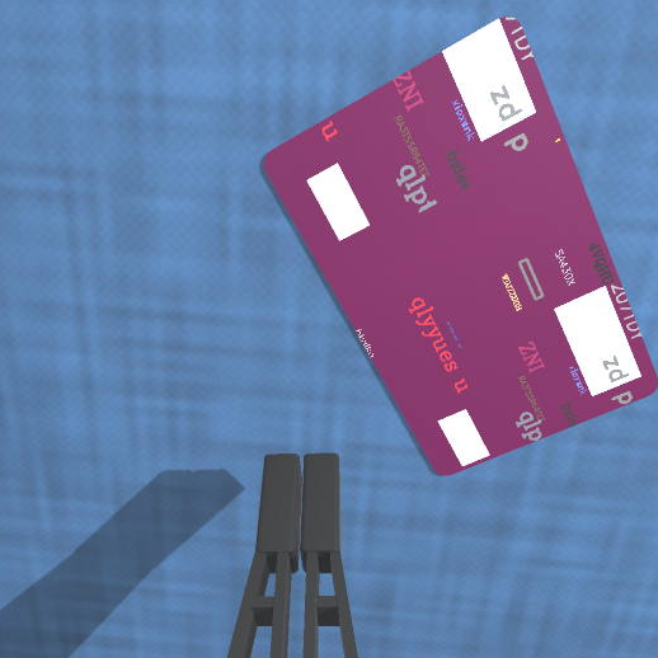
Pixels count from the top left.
(1) How far from the camera would you say point (147,277) is?
a) 13.4 centimeters
b) 6.4 centimeters
Solution: a)
(2) What's the spatial distance between the card seen at (468,252) and point (539,361)?
a) 2.0 centimeters
b) 1.3 centimeters
c) 3.0 centimeters
Solution: c)
(3) What's the depth to the card seen at (468,252)?
a) 23.7 centimeters
b) 6.8 centimeters
c) 12.7 centimeters
d) 3.7 centimeters
Solution: c)
(4) Farther one, point (29,544) or point (466,409)?
a) point (466,409)
b) point (29,544)
Solution: b)
(5) What depth would a depth sensor at the camera report for point (546,334)?
a) 13.3 centimeters
b) 7.6 centimeters
c) 4.4 centimeters
d) 23.2 centimeters
Solution: a)
(6) How far back from the lens is point (170,106)?
a) 12.0 centimeters
b) 6.4 centimeters
Solution: a)
(7) From point (633,169), how far is point (147,277)?
a) 10.2 centimeters
b) 19.7 centimeters
Solution: a)
